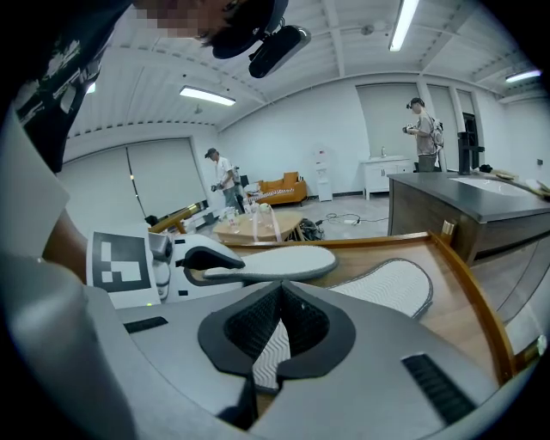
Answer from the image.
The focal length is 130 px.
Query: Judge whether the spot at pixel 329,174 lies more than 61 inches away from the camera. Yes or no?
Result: yes
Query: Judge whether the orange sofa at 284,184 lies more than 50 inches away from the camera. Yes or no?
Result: yes
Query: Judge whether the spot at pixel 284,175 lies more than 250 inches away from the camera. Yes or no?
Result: no
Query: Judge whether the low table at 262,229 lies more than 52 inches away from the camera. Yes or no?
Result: no
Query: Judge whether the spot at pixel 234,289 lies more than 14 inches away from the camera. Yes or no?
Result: no
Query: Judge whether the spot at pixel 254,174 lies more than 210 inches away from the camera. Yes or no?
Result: no
